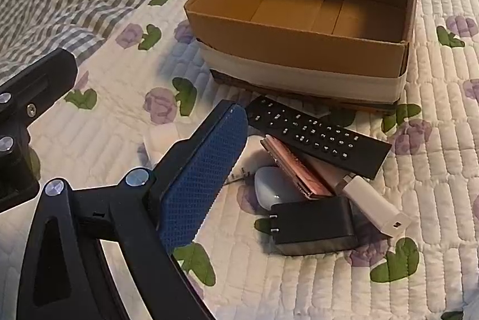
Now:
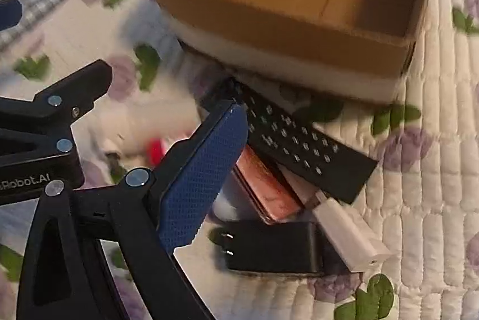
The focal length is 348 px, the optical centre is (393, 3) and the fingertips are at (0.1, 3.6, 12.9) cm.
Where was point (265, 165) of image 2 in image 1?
[299, 159]
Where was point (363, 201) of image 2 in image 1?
[382, 183]
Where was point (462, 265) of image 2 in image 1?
[471, 221]
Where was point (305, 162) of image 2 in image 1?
[333, 150]
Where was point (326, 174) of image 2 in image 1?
[351, 158]
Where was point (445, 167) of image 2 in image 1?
[445, 145]
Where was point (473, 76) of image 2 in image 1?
[460, 77]
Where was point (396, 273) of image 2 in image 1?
[417, 235]
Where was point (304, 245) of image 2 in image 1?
[340, 214]
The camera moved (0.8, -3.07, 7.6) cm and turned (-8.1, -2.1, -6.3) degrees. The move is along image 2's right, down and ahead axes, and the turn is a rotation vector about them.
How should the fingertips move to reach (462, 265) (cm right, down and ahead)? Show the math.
Match in image 1: (471, 221)
Lens distortion: too large to triangulate
Depth ≈ 19.0 cm
Right of the camera ≈ 4.8 cm
Down from the camera ≈ 18.3 cm
From the fingertips = (right, down, depth) - fingertips = (4.8, 18.3, 19.0) - (0.1, 3.6, 12.9) = (4.7, 14.7, 6.1) cm
If I closed now, would that point be between the fingertips? no
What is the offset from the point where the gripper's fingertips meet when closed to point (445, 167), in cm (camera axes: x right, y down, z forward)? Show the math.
Match in image 1: (445, 145)
Lens distortion: significant, but it mostly cancels in the depth
Corrected for the turn = (445, 145) rotated by (8.1, 2.1, 6.3) degrees = (443, 96)
Shift in y = 96 - 167 = -71 px
Pixels from centre = 96 - 3 = 93 px
Depth = (focal length × move down - pixels from centre × move ahead) / shift = (348 × (-3.07) - 93 × 7.6) / (-71) = (-1068.36 - 706.8) / (-71) = -1775.16 / (-71) = 25.0 cm
Right of the camera ≈ 4.1 cm
Down from the camera ≈ 12.8 cm
From the fingertips = (right, down, depth) - fingertips = (4.1, 12.8, 25.0) - (0.1, 3.6, 12.9) = (4.0, 9.2, 12.1) cm
If I closed now, would that point be between the fingertips? no
